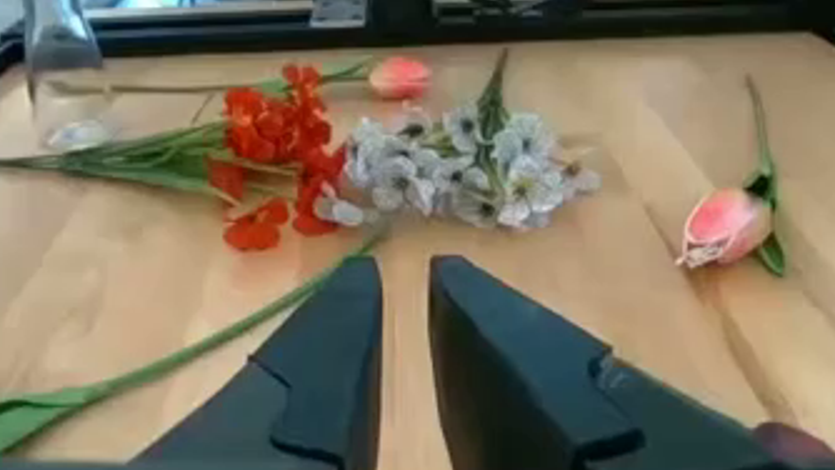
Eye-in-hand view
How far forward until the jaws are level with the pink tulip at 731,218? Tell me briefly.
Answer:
Approximately 26 cm.
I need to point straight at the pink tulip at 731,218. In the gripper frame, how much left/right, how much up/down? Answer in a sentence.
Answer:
Shift 18 cm right and 10 cm down.
